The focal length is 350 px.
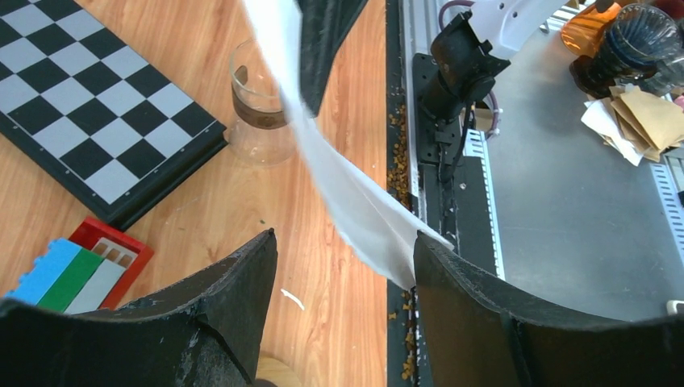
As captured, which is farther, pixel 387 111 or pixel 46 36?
pixel 387 111

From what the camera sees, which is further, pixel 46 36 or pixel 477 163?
pixel 477 163

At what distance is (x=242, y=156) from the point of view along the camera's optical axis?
427mm

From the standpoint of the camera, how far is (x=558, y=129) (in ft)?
1.96

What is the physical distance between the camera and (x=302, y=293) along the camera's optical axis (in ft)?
1.29

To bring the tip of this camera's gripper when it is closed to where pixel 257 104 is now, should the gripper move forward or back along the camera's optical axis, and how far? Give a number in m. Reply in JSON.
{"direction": "forward", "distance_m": 0.192}

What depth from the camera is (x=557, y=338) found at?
4.9cm

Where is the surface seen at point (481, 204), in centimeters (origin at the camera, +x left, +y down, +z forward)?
(-19.0, 1.1, 49.5)

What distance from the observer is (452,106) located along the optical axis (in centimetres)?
49.4

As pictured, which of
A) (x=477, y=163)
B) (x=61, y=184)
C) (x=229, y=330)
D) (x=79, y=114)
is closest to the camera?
(x=229, y=330)

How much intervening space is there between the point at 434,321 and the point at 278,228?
0.32 metres

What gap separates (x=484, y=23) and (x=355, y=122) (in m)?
0.20

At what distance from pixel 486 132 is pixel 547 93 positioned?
0.18 m

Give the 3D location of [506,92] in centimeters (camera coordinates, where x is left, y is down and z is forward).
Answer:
(-27.4, -18.0, 59.8)

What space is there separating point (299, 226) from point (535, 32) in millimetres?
618

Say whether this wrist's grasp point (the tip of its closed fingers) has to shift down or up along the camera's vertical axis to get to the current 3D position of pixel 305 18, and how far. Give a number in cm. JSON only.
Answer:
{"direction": "up", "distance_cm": 7.0}

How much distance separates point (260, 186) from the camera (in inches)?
16.84

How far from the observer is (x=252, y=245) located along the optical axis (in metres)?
0.12

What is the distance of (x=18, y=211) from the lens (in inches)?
13.92

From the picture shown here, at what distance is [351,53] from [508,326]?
0.54m

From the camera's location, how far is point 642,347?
0.04m

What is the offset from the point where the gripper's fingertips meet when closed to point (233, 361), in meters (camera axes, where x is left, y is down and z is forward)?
(0.029, 0.026, -0.058)

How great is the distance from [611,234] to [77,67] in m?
0.76

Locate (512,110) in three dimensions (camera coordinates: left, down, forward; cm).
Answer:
(-27.7, -14.5, 58.5)

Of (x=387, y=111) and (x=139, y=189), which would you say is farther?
(x=387, y=111)

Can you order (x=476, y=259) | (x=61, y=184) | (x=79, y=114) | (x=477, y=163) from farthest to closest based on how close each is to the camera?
(x=477, y=163), (x=476, y=259), (x=79, y=114), (x=61, y=184)

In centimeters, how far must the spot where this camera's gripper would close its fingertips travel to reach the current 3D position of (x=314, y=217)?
28.4
